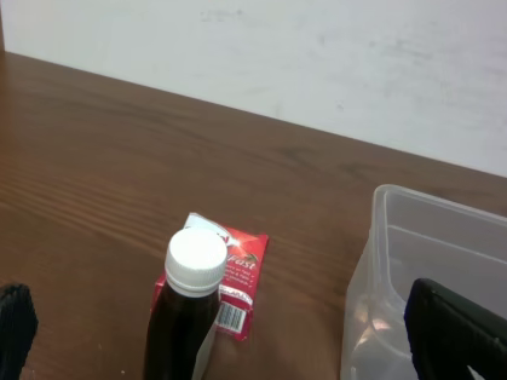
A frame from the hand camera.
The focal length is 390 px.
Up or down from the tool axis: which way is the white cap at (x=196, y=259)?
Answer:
down
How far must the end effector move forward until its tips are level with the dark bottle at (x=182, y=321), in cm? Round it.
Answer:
7 cm
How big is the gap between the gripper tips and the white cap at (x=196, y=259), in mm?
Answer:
92 mm
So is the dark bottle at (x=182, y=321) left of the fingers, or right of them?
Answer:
left
